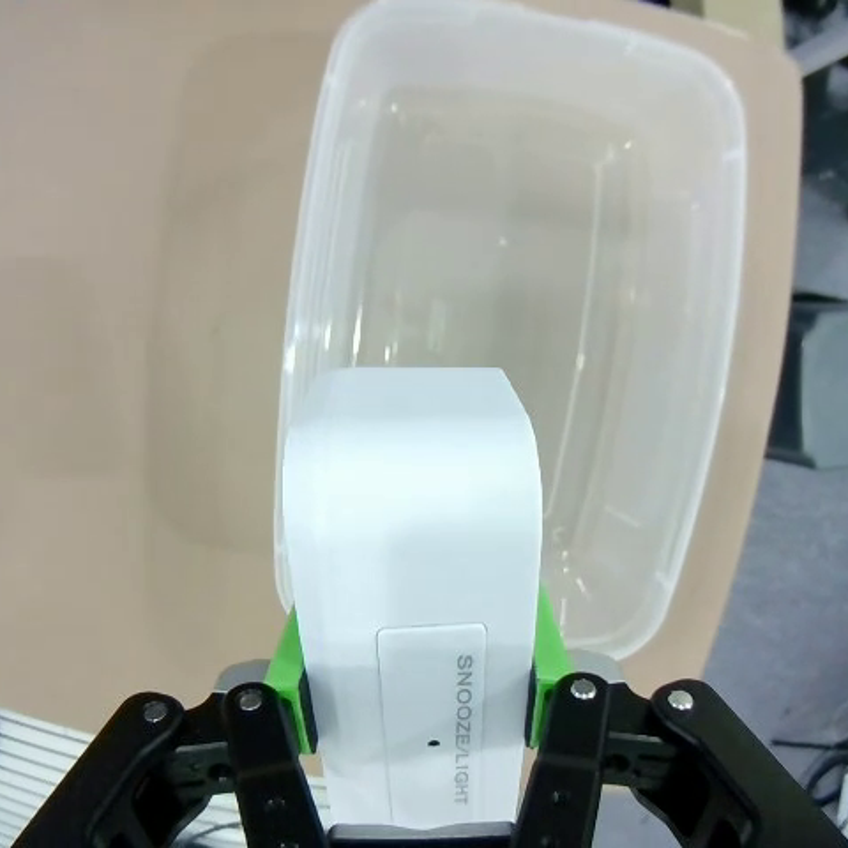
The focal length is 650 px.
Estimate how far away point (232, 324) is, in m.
0.387
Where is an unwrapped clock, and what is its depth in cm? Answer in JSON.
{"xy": [408, 566], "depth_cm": 10.6}
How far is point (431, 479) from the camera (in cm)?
10.3
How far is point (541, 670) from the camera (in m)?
0.112
